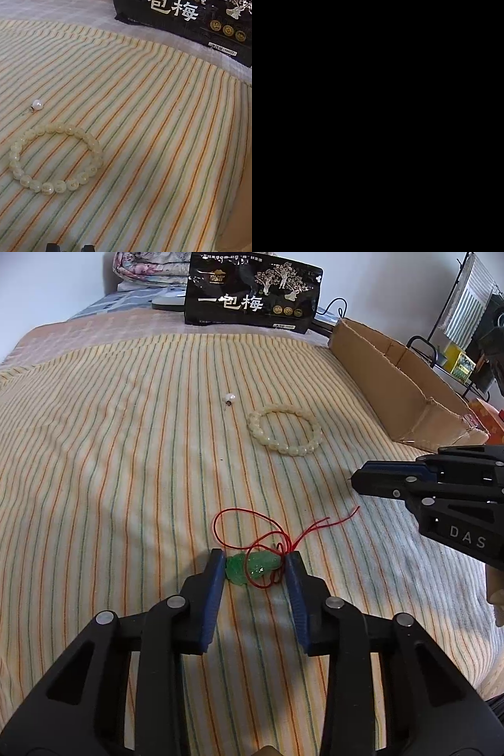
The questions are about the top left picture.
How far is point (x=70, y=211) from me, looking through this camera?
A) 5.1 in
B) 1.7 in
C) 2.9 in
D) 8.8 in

A

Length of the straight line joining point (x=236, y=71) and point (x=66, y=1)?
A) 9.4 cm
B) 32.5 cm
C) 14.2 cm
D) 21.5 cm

B

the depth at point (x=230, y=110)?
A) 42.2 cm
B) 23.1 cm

B

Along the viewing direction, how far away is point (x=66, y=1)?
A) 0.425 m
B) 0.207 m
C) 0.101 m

A

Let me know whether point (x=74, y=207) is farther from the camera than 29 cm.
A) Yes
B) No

B

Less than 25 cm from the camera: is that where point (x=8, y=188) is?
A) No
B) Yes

B

